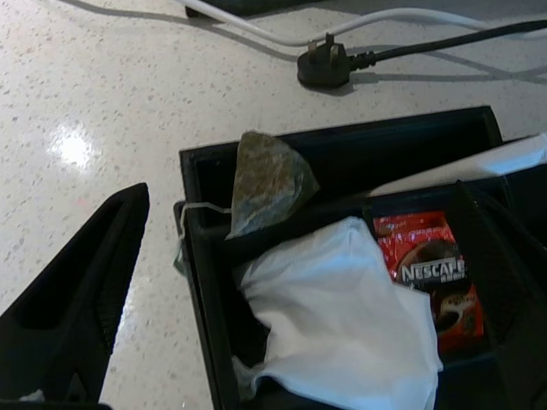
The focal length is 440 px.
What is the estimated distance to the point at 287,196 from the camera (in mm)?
196

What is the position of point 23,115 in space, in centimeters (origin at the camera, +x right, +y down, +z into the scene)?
(-17.6, -6.3, 30.8)

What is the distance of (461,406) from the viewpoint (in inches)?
10.05

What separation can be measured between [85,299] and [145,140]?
0.829ft

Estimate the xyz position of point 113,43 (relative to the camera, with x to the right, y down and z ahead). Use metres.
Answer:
(-0.127, -0.128, 0.348)

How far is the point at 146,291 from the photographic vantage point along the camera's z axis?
0.266 meters

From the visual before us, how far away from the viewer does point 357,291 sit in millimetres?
190

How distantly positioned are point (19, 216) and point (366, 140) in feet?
0.718

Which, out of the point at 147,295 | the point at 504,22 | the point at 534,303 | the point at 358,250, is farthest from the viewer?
the point at 504,22

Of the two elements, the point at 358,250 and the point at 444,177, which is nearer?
the point at 358,250

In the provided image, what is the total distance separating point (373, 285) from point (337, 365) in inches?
1.47

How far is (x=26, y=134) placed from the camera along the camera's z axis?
30.2 cm

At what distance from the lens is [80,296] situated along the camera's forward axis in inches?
3.14

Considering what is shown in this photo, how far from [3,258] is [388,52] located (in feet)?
1.030

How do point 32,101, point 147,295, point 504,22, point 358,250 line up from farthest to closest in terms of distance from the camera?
point 504,22 > point 32,101 > point 147,295 > point 358,250

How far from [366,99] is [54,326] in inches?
12.65

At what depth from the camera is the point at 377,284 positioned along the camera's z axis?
193mm

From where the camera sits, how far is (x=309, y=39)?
34.0 cm

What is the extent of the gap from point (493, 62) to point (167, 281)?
0.334m

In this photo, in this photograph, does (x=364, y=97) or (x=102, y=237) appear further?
(x=364, y=97)

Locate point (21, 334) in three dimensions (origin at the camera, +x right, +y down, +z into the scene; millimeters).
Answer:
(-42, 22, 73)

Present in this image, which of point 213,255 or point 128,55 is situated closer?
point 213,255

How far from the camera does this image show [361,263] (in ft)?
0.636
